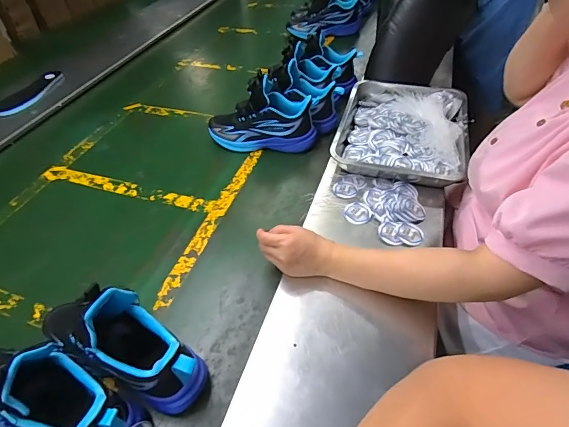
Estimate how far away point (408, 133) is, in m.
0.798
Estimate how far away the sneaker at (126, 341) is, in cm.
47.4
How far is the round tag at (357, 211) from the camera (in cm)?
68.2
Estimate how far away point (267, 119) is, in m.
0.780
